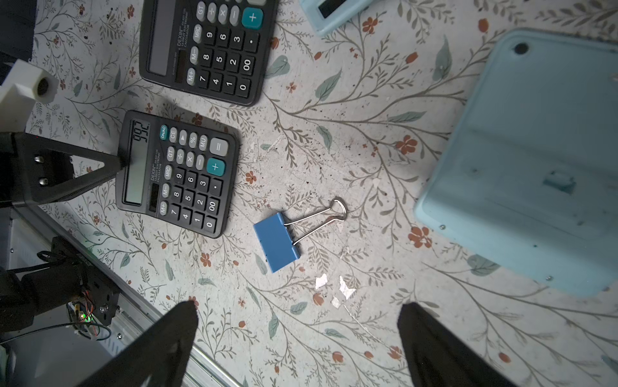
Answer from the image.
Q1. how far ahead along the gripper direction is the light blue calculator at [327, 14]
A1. 15.8 centimeters ahead.

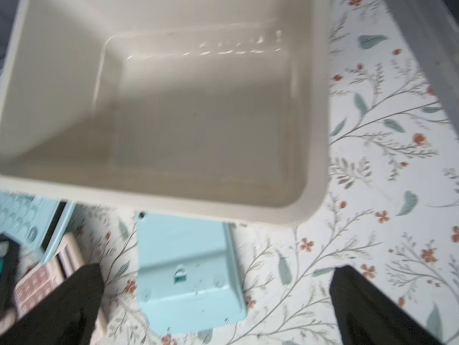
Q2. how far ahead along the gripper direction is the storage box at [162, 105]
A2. 26.2 centimeters ahead.

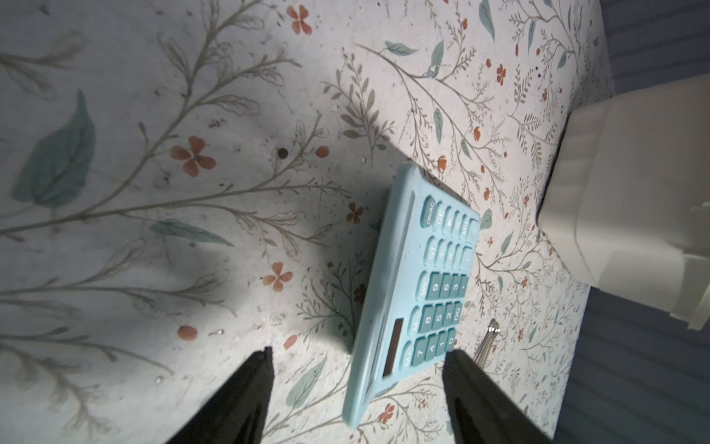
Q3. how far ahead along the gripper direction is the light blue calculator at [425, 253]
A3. 6.5 centimeters ahead.

